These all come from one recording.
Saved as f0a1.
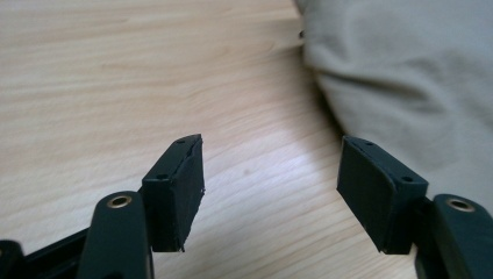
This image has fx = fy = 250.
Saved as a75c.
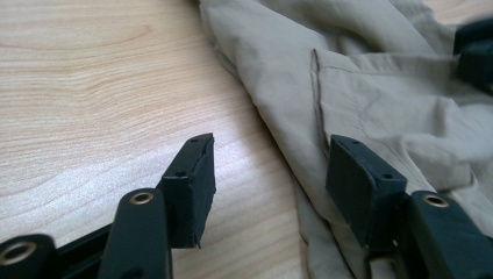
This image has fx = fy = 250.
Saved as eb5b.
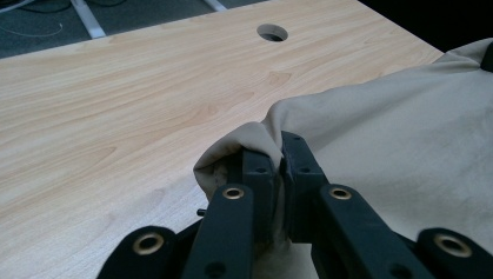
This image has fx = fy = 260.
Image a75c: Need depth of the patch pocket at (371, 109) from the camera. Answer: Close to 12.4 cm.
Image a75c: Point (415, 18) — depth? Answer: 20.2 cm.
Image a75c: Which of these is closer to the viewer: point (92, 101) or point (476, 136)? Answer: Point (476, 136) is closer to the camera.
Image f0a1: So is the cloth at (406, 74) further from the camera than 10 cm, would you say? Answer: yes
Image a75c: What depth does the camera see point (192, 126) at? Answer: Somewhere near 14.4 cm.
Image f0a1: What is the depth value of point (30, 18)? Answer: Approximately 20.6 cm.
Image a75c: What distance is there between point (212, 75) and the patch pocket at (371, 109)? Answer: It's about 9.8 cm.
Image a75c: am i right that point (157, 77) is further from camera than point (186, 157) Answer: yes
